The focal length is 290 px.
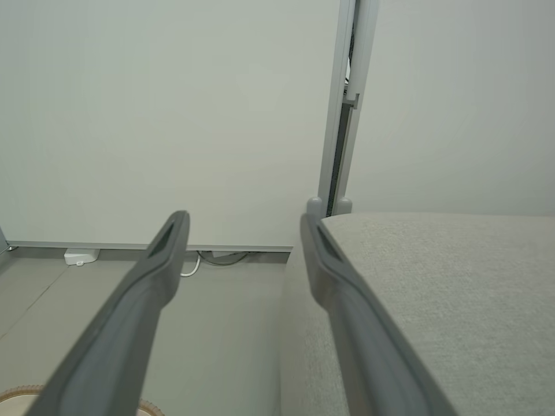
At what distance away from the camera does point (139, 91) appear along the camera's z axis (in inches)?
23.99

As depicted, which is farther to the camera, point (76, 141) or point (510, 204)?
point (510, 204)

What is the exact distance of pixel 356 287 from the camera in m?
0.075

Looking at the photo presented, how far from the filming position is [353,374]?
0.064 meters

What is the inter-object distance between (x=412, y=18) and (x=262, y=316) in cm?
73.1

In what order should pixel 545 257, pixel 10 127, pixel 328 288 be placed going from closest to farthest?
pixel 328 288, pixel 545 257, pixel 10 127

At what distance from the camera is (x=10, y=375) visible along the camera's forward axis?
511 millimetres

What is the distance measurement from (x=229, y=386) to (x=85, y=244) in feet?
1.964

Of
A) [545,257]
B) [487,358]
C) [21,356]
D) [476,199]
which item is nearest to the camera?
[487,358]

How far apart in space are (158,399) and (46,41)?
30.79 inches

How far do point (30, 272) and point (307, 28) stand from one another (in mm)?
1005

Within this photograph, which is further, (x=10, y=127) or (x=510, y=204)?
(x=510, y=204)

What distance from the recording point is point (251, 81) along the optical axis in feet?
2.027

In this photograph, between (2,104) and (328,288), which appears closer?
(328,288)

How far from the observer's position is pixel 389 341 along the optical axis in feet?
0.208

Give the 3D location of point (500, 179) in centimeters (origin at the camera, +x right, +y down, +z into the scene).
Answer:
(56.2, -7.1, 75.9)

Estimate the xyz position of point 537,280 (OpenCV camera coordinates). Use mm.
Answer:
(267, 75, 307)

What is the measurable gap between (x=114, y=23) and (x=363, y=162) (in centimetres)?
63.8

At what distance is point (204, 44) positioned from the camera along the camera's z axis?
0.577 metres

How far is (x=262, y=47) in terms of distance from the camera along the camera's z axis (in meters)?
0.589

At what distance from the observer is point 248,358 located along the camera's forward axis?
0.606m

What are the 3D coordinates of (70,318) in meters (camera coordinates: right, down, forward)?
(-0.516, 0.277, 0.649)

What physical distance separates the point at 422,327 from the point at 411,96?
21.65 inches
